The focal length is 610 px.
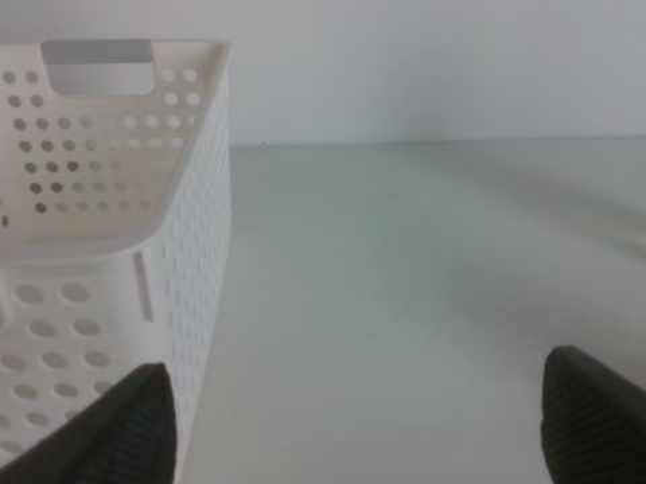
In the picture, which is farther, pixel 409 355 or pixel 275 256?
pixel 275 256

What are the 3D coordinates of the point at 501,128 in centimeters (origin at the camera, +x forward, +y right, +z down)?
(61.6, 18.2, -11.6)

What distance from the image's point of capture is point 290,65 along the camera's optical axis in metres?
0.579

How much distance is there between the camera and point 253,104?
600 mm

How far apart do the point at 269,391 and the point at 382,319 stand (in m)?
0.088

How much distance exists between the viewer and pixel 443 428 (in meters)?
0.299

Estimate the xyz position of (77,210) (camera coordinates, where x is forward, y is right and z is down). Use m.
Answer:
(0.464, -0.182, -0.024)

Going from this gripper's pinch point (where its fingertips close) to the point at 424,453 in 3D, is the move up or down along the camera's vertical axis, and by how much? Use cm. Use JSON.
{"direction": "down", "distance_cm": 7.1}

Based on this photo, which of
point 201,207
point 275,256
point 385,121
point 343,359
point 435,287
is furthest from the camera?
point 385,121

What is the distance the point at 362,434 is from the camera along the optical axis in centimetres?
29.8

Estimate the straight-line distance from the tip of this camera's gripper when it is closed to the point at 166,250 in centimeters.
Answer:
13.5

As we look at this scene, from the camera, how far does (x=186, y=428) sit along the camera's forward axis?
28.9cm

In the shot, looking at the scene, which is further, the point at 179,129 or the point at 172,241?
the point at 179,129

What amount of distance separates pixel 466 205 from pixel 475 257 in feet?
0.266

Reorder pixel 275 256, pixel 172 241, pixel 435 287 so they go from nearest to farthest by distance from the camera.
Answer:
pixel 172 241, pixel 435 287, pixel 275 256

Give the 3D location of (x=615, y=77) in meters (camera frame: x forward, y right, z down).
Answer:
(0.588, 0.287, -0.162)

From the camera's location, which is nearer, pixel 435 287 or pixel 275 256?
pixel 435 287

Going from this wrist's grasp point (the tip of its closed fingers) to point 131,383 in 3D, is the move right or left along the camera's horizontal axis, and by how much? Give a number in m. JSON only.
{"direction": "left", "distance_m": 0.041}

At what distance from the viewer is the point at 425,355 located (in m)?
0.344

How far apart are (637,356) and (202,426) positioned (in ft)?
0.792

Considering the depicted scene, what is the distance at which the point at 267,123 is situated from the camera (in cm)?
61.1

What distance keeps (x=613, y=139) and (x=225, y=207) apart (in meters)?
0.424

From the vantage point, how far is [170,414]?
11.4 cm

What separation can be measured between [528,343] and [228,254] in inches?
8.47

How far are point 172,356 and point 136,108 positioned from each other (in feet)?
0.761

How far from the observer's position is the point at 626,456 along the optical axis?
8.6cm

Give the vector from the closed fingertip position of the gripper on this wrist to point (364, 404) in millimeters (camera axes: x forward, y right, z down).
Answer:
(196, 12, 55)
